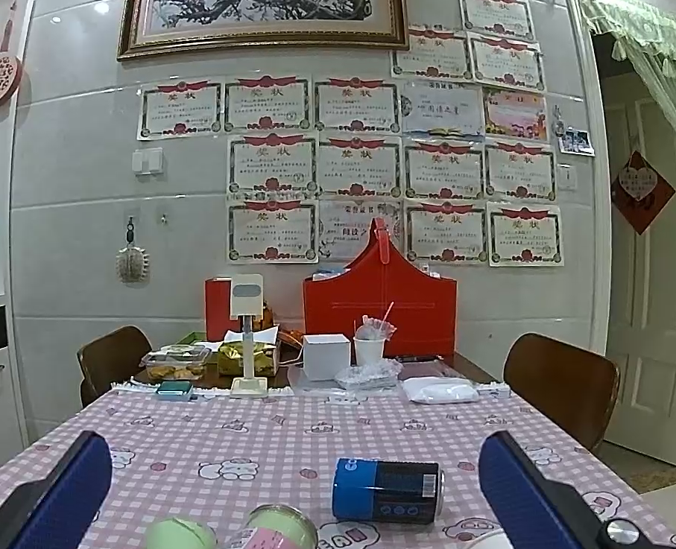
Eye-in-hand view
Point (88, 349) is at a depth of 91 cm.
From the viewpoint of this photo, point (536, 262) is 144 cm away.
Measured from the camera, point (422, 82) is 139 cm away.
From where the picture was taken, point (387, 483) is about 42 cm away.
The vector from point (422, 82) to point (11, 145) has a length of 145 cm.
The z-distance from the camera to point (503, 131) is 141 cm.
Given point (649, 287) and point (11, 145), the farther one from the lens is point (649, 287).
